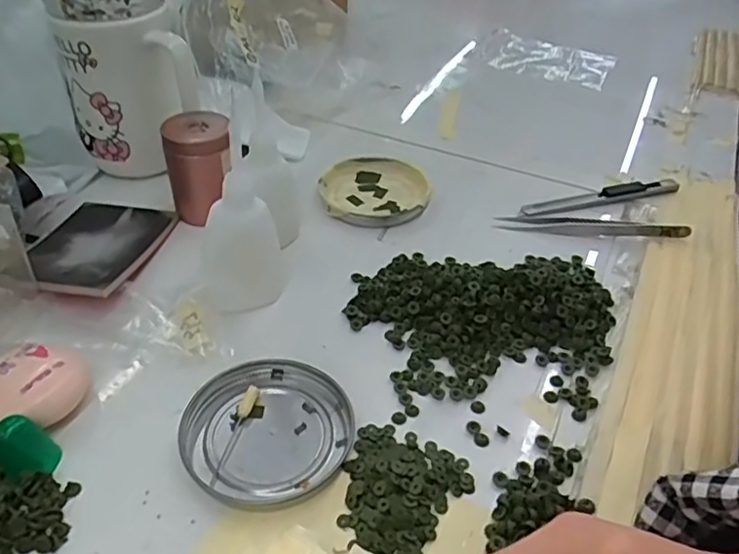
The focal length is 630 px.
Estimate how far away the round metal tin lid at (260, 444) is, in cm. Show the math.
Endpoints: (178, 433), (356, 433)
Actual span: about 8.5 cm
Span in the image = 356 - 178 = 178 px
Depth = focal length * actual span / span in the image = 630 * 8.5 / 178 = 30.1 cm
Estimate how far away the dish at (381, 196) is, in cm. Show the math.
Endpoints: (317, 187), (431, 193)
Actual span: about 8.4 cm
Span in the image = sqrt((431 - 317)^2 + (193 - 187)^2) = 114 px
Depth = focal length * actual span / span in the image = 630 * 8.4 / 114 = 46.4 cm
